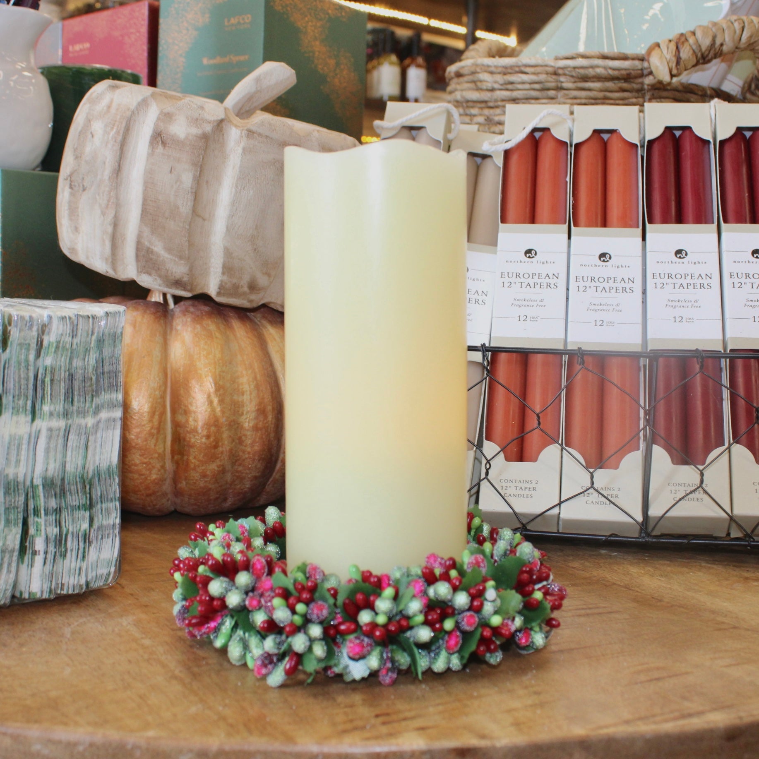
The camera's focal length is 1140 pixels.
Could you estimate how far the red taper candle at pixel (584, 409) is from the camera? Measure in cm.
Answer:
approximately 78.8 cm
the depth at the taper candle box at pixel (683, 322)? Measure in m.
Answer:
approximately 0.785 m
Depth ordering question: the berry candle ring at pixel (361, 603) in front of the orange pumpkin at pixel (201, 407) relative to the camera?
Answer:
yes
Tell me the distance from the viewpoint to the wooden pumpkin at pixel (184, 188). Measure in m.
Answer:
approximately 0.806 m
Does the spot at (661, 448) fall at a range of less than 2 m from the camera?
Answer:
yes
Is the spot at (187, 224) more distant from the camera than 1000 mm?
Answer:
no
